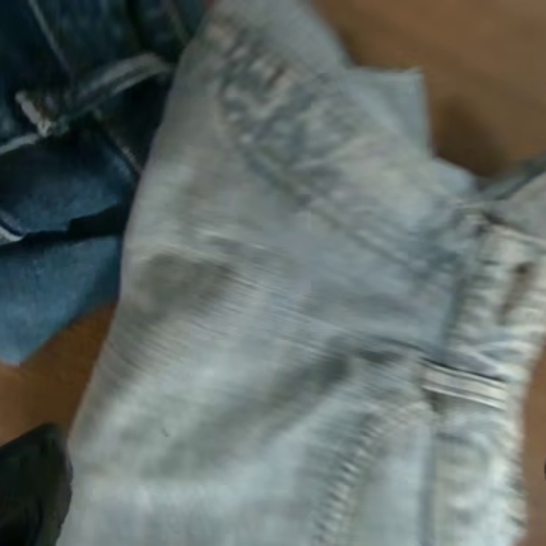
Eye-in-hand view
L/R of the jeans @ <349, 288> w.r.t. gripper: right
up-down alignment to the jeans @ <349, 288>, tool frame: down 0.8 inches
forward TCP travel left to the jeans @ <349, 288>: 4.2 inches
